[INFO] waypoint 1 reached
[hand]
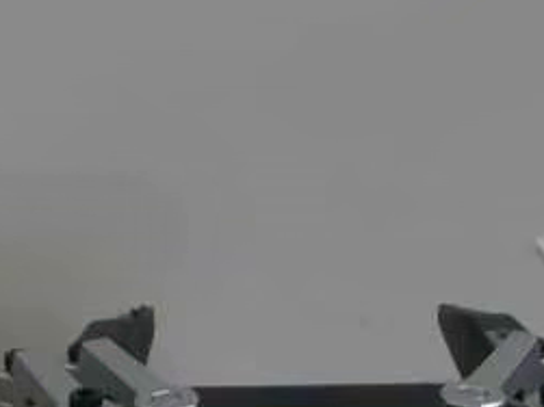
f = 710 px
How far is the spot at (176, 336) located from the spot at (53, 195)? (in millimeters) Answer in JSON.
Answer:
{"result_mm": 192}
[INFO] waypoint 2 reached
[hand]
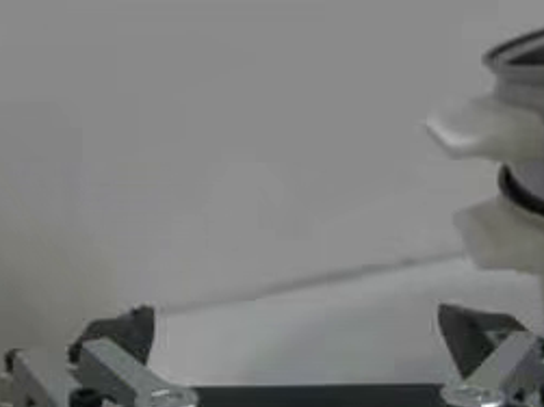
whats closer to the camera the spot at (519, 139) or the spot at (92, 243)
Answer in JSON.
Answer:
{"result": "spot at (519, 139)"}
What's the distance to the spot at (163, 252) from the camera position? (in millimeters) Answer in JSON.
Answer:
{"result_mm": 747}
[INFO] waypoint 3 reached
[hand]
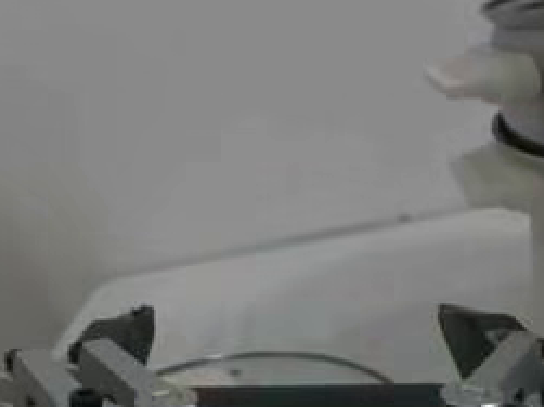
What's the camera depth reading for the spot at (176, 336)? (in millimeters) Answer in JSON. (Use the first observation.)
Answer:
{"result_mm": 731}
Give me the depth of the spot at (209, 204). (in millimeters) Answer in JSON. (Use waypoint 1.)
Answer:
{"result_mm": 704}
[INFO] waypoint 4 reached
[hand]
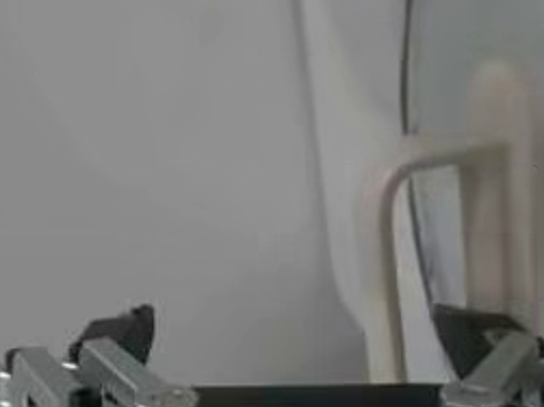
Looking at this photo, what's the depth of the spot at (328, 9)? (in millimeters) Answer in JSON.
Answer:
{"result_mm": 464}
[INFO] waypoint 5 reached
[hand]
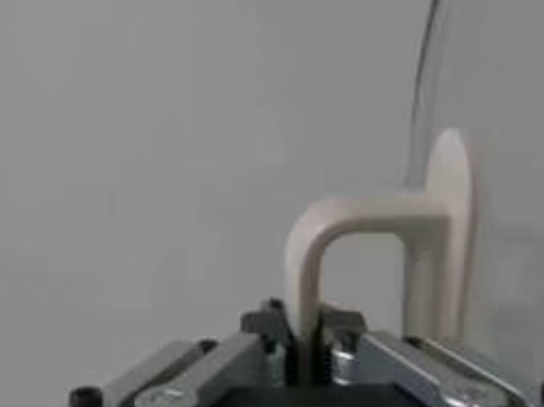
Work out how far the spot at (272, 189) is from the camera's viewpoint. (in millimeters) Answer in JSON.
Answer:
{"result_mm": 641}
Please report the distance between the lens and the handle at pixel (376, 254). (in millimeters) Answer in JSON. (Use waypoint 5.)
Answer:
{"result_mm": 662}
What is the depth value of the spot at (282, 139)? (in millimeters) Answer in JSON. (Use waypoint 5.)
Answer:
{"result_mm": 623}
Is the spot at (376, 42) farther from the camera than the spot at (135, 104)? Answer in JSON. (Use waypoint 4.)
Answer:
{"result": false}
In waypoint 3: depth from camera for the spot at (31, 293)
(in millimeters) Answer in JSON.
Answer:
{"result_mm": 803}
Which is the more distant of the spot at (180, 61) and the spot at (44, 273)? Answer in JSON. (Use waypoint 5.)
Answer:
{"result": "spot at (44, 273)"}
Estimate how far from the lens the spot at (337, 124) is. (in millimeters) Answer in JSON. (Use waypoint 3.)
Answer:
{"result_mm": 723}
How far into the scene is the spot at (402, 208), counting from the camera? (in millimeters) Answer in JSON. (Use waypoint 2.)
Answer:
{"result_mm": 717}
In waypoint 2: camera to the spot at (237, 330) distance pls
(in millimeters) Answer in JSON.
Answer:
{"result_mm": 674}
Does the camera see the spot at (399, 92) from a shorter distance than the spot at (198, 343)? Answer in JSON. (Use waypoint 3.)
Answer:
{"result": false}
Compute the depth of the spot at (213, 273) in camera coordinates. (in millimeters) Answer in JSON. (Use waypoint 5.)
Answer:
{"result_mm": 682}
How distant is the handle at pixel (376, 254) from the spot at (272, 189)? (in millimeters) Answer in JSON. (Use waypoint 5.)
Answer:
{"result_mm": 114}
